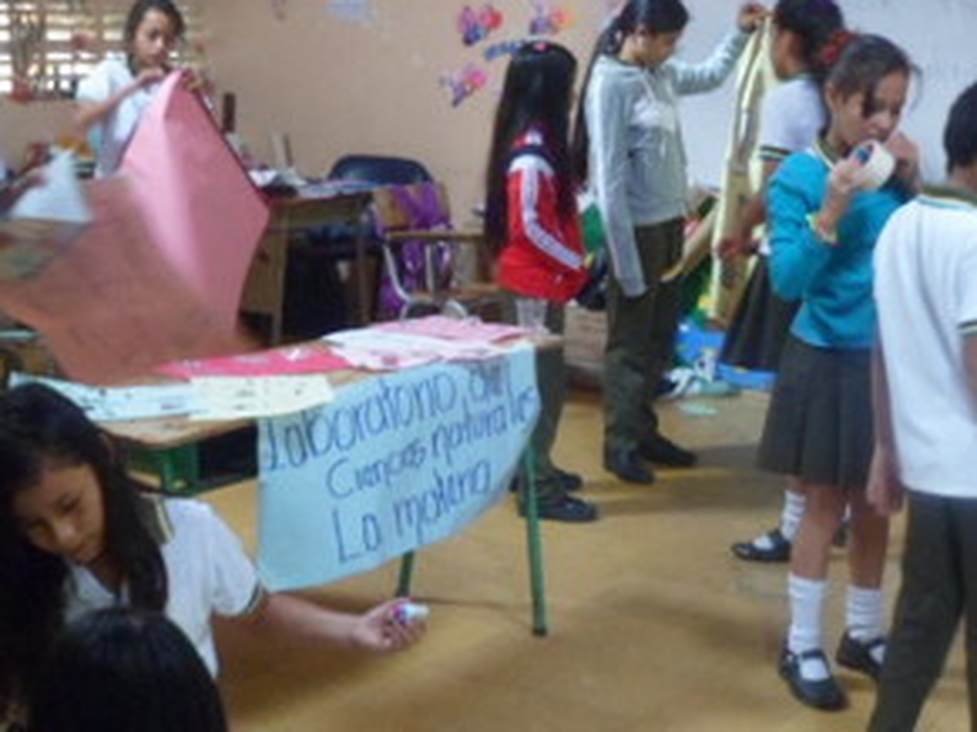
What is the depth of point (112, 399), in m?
3.044
